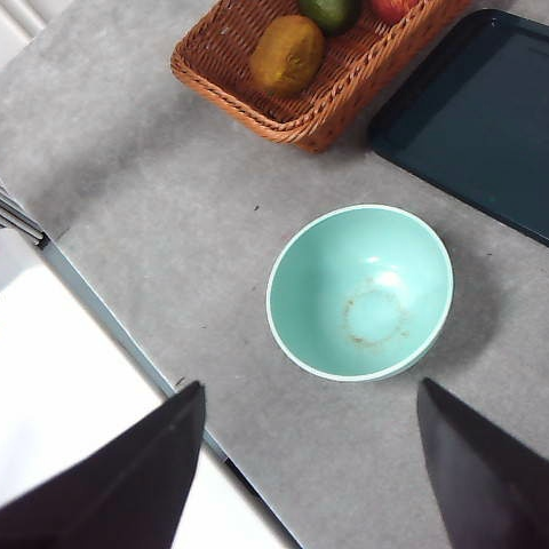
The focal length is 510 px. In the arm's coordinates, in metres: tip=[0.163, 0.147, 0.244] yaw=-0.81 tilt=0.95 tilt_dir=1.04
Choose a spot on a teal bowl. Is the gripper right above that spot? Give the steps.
Teal bowl: at (359, 291)
Going straight down, the gripper lands at: (443, 501)
Error right in the picture ≈ -0.042 m
Error up in the picture ≈ 0.143 m
Picture right, in the arm's axes = (cos(yaw), sin(yaw)) = (cos(-0.81), sin(-0.81)) = (0.689, -0.724)
Picture up, in the arm's axes = (-sin(yaw), cos(yaw)) = (0.724, 0.689)
Move = error right × picture right + error up × picture up = -0.042 × (0.689, -0.724) + 0.143 × (0.724, 0.689) = (0.075, 0.129) m
Target = tip + move = (0.163, 0.147) + (0.075, 0.129) = (0.238, 0.276) m
Distance to move = √(0.075² + 0.129²) = 0.149 m
Lined up (within 0.02 m)? 0.149 ≥ 0.02, so no
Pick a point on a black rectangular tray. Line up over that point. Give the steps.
Black rectangular tray: at (534, 120)
Going straight down, the gripper lands at: (443, 501)
Error right in the picture ≈ 0.101 m
Error up in the picture ≈ 0.260 m
Picture right, in the arm's axes = (cos(yaw), sin(yaw)) = (cos(-0.81), sin(-0.81)) = (0.689, -0.724)
Picture up, in the arm's axes = (-sin(yaw), cos(yaw)) = (0.724, 0.689)
Move = error right × picture right + error up × picture up = 0.101 × (0.689, -0.724) + 0.260 × (0.724, 0.689) = (0.258, 0.106) m
Target = tip + move = (0.163, 0.147) + (0.258, 0.106) = (0.421, 0.253) m
Distance to move = √(0.258² + 0.106²) = 0.279 m
Lined up before the move (within 0.02 m)? 0.279 ≥ 0.02, so no
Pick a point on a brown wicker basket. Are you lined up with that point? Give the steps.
Brown wicker basket: at (366, 56)
Going straight down, the gripper lands at: (443, 501)
Error right in the picture ≈ -0.010 m
Error up in the picture ≈ 0.305 m
Picture right, in the arm's axes = (cos(yaw), sin(yaw)) = (cos(-0.81), sin(-0.81)) = (0.689, -0.724)
Picture up, in the arm's axes = (-sin(yaw), cos(yaw)) = (0.724, 0.689)
Move = error right × picture right + error up × picture up = -0.010 × (0.689, -0.724) + 0.305 × (0.724, 0.689) = (0.214, 0.217) m
Target = tip + move = (0.163, 0.147) + (0.214, 0.217) = (0.377, 0.364) m
Distance to move = √(0.214² + 0.217²) = 0.305 m
Lined up (within 0.02 m)? 0.305 ≥ 0.02, so no
